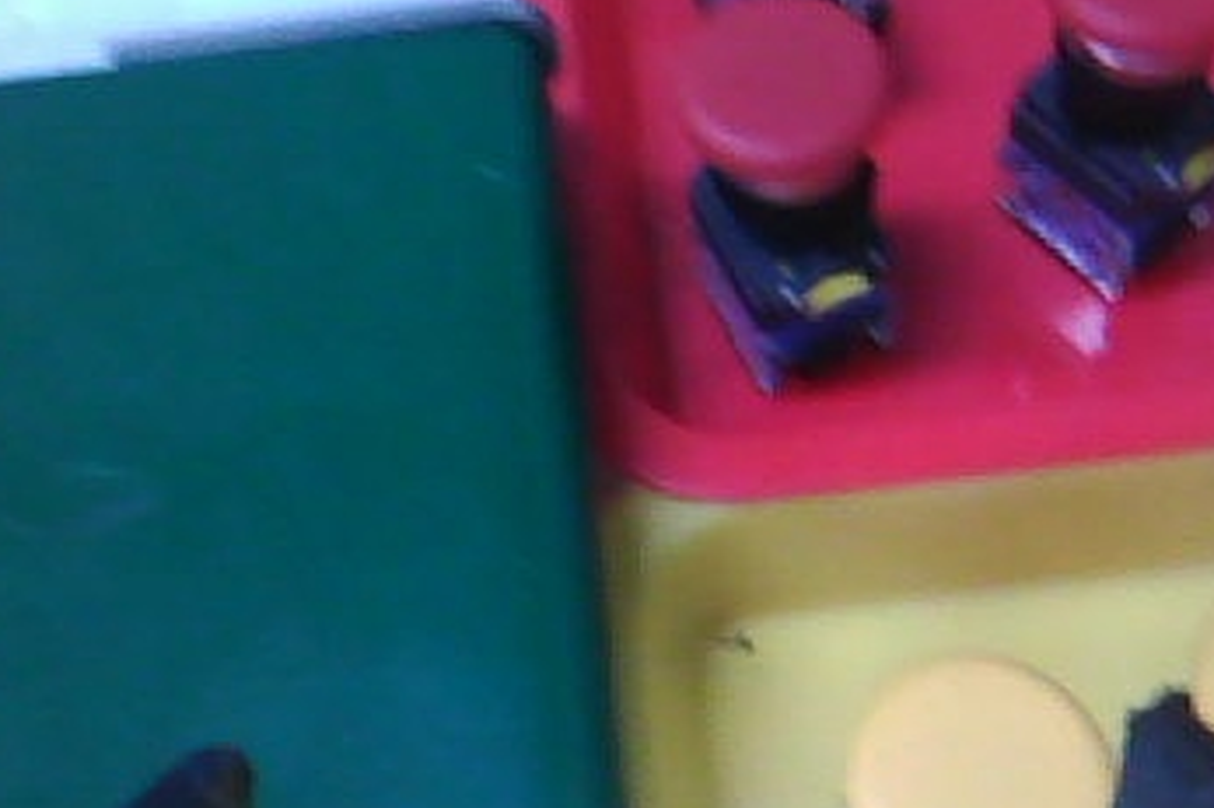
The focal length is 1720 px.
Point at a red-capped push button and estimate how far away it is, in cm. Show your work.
Location: (785, 82)
Edge pixels: (689, 47), (867, 136)
Apparent size = √((867 - 689)² + (136 - 47)²) = 199 px
Physical size ≈ 3.6 cm
Depth = focal length · physical size / apparent size = 1720 · 3.6 / 199 = 31.1 cm
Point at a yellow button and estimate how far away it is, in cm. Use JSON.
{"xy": [977, 764], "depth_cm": 24.2}
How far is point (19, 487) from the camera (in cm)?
28.1
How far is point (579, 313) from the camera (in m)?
0.297
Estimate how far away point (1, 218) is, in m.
0.305
